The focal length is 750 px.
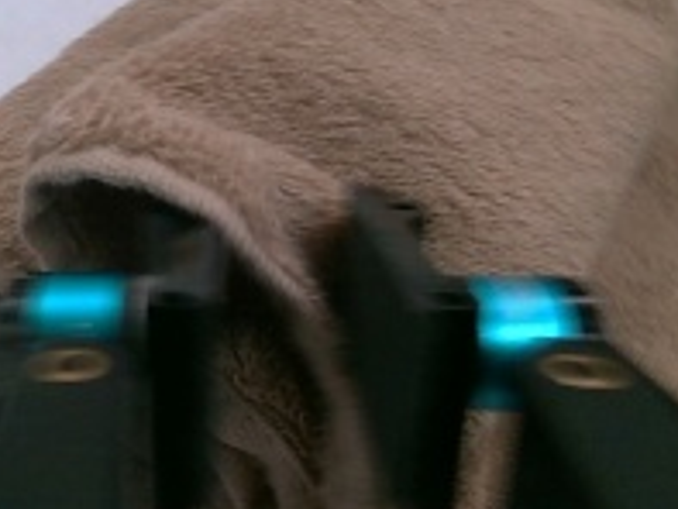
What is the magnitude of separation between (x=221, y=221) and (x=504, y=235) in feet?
0.151

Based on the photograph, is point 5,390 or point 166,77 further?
point 166,77

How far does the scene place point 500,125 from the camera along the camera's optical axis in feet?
0.443

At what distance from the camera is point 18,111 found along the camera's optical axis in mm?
141

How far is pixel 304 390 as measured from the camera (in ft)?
0.335

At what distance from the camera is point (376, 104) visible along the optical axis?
12.6 centimetres

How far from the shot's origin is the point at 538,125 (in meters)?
0.140

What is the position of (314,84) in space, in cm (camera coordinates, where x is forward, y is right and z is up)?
(12.5, -0.4, 2.9)

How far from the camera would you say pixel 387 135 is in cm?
12.3

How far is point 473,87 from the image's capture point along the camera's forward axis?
13.9 cm

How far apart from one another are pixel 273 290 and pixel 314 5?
65mm

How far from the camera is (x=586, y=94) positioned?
0.155m

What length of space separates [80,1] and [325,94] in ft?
0.349

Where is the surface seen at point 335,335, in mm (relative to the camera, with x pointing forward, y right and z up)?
(101, -1, -11)

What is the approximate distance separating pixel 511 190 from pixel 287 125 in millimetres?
37

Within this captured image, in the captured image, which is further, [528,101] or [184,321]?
[528,101]

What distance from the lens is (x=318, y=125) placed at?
12.2 cm

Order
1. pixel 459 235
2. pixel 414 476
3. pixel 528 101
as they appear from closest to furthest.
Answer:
pixel 414 476, pixel 459 235, pixel 528 101

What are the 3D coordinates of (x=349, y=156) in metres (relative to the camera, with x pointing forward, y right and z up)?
(0.120, 0.001, 0.016)

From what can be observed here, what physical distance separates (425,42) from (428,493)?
0.088 metres

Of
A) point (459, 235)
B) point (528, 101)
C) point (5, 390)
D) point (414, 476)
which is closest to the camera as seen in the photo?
point (5, 390)
